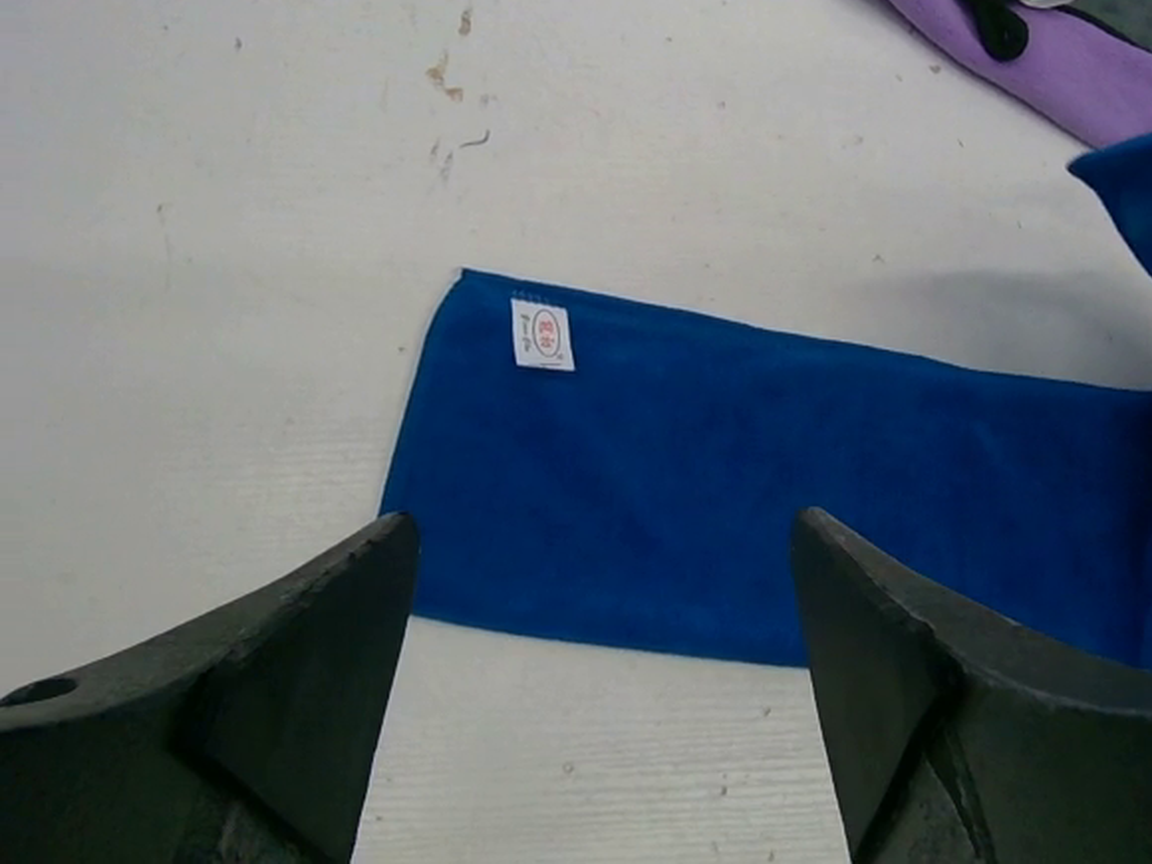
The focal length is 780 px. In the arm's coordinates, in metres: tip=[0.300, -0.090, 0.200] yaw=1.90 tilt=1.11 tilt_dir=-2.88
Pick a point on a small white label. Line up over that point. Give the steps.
Small white label: pixel (541, 326)
Spot straight below the gripper: (562, 565)
Offset right in the picture ≈ -0.012 m
Offset up in the picture ≈ 0.105 m
Picture right, in the arm's axes = (cos(yaw), sin(yaw)) = (cos(1.90), sin(1.90)) = (-0.323, 0.946)
Picture up, in the arm's axes = (-sin(yaw), cos(yaw)) = (-0.946, -0.323)
Move = offset right × picture right + offset up × picture up = -0.012 × (-0.323, 0.946) + 0.105 × (-0.946, -0.323) = (-0.095, -0.045) m
New position = tip + move = (0.300, -0.090) + (-0.095, -0.045) = (0.205, -0.135) m
Distance to move = √((-0.095)² + (-0.045)²) = 0.105 m
Lined up before the move (within 0.02 m)? 0.105 ≥ 0.02, so no
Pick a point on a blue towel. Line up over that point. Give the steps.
Blue towel: pixel (606, 501)
Spot straight below the gripper: (562, 565)
Offset right in the picture ≈ 0.019 m
Offset up in the picture ≈ 0.027 m
Picture right, in the arm's axes = (cos(yaw), sin(yaw)) = (cos(1.90), sin(1.90)) = (-0.323, 0.946)
Picture up, in the arm's axes = (-sin(yaw), cos(yaw)) = (-0.946, -0.323)
Move = offset right × picture right + offset up × picture up = 0.019 × (-0.323, 0.946) + 0.027 × (-0.946, -0.323) = (-0.032, 0.009) m
New position = tip + move = (0.300, -0.090) + (-0.032, 0.009) = (0.268, -0.081) m
Distance to move = √((-0.032)² + 0.009²) = 0.033 m
Lined up before the move (within 0.02 m)? 0.033 ≥ 0.02, so no
